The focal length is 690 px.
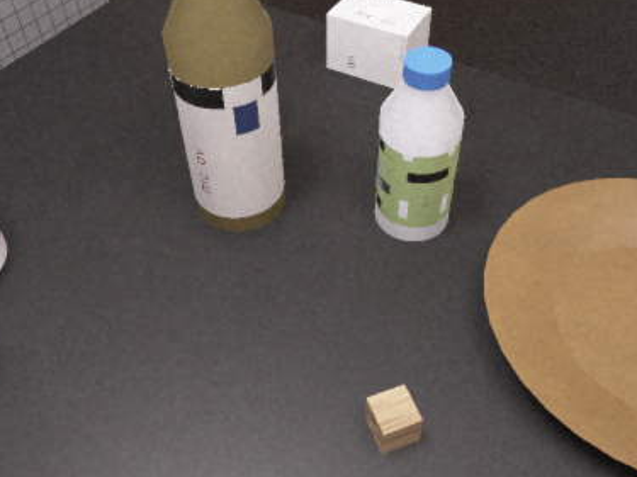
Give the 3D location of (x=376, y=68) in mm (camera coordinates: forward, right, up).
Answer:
(623, 53, 157)

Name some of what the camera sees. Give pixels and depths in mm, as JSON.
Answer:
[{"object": "bottle", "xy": [418, 148], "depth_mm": 438}, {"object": "block", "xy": [393, 418], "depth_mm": 391}]

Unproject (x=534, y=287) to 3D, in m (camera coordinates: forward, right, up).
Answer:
(0.465, 0.145, -0.033)

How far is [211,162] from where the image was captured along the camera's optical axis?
0.47 m

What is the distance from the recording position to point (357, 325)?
460 millimetres

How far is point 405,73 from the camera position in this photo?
421 millimetres

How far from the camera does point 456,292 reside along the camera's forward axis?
0.47 metres

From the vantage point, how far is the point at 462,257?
19.52 inches

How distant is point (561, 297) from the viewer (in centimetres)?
46.6

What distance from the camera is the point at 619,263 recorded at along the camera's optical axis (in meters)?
0.48

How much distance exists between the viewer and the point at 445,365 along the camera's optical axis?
0.44m
